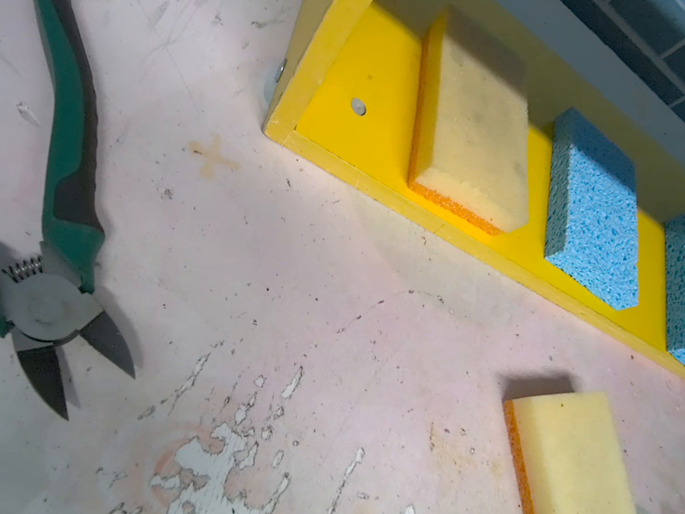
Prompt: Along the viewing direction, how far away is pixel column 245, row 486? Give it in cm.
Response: 15.6 centimetres

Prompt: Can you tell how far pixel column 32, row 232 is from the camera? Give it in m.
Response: 0.151 metres

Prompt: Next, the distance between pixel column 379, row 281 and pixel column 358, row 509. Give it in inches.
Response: 4.2 inches

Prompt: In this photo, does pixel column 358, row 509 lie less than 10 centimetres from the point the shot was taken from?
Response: nope

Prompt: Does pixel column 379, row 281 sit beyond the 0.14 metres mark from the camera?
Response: yep

